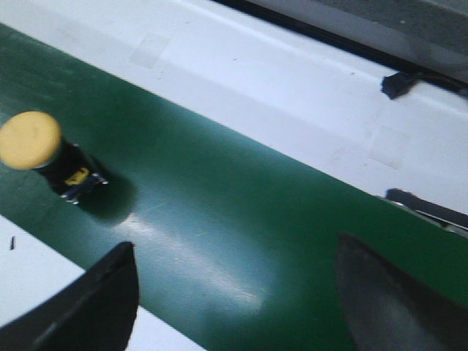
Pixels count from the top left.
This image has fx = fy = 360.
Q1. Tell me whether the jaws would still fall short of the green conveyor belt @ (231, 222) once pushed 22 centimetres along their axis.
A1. No.

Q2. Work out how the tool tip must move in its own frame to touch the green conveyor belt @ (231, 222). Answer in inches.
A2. Left by 0.1 inches, down by 2.3 inches, forward by 5.2 inches.

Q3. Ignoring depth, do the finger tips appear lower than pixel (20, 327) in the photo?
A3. No.

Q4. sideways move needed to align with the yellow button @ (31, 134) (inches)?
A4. Left by 4.6 inches.

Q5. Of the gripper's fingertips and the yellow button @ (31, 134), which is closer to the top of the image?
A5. The yellow button @ (31, 134).

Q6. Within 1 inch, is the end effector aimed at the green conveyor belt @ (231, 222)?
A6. No.

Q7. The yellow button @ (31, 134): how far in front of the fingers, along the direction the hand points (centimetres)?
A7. Around 10.5 centimetres.

